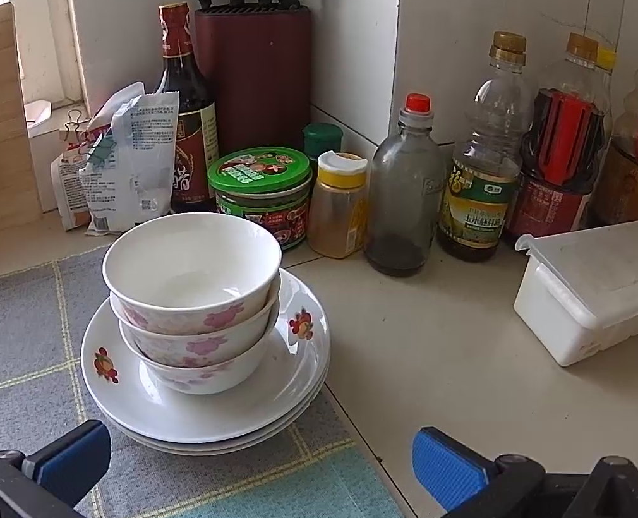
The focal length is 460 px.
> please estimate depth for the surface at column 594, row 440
316 mm
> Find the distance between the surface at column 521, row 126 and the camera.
408 mm
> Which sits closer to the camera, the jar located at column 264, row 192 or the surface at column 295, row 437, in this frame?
The surface at column 295, row 437
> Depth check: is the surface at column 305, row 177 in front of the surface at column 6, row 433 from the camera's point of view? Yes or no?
No
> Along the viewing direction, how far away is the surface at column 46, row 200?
532 mm
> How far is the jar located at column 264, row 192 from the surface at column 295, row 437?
226 mm
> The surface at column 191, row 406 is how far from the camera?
304 mm
